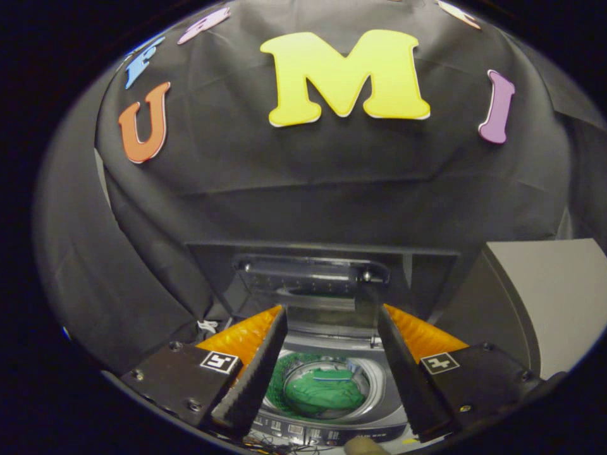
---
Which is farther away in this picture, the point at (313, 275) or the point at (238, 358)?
The point at (313, 275)
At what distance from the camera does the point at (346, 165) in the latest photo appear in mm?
444 mm
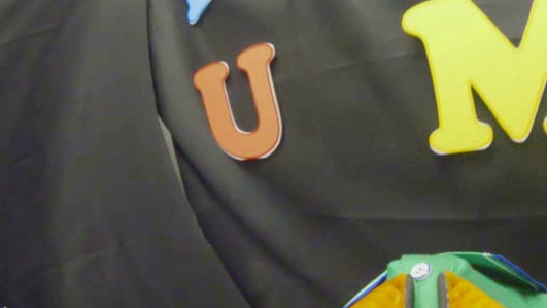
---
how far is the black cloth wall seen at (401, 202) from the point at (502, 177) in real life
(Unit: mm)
214 mm
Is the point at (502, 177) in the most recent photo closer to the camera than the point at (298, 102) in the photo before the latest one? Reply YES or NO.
NO
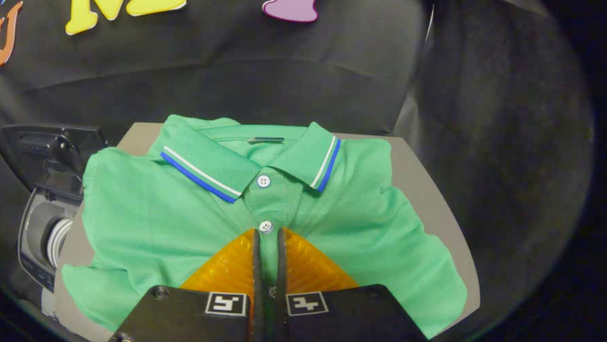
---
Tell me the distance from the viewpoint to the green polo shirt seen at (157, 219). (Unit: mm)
128 mm
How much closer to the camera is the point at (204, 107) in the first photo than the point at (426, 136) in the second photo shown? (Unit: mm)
159 mm
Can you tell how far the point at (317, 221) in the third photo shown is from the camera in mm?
157 mm
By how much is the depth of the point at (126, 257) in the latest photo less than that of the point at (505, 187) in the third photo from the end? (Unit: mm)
259 mm
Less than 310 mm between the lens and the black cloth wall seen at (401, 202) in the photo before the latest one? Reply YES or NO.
NO
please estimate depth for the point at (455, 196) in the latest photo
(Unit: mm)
468 mm
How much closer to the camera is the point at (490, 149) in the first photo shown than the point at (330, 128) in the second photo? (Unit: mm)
348 mm
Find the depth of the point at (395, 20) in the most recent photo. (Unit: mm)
393 mm
